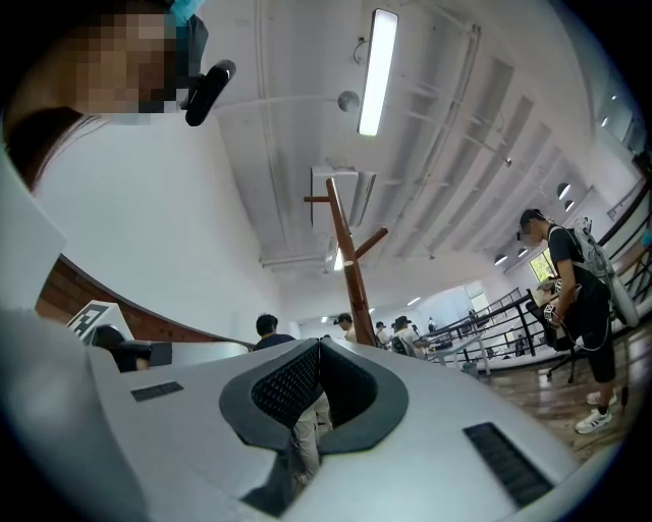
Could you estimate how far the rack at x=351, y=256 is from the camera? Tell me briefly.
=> Maybe 0.33 meters.
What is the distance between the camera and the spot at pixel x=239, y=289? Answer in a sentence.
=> The depth is 1.70 meters.
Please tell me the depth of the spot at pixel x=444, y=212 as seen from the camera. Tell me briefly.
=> 3.14 meters.
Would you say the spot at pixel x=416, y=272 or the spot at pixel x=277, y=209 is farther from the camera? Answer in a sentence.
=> The spot at pixel x=416, y=272 is deeper.
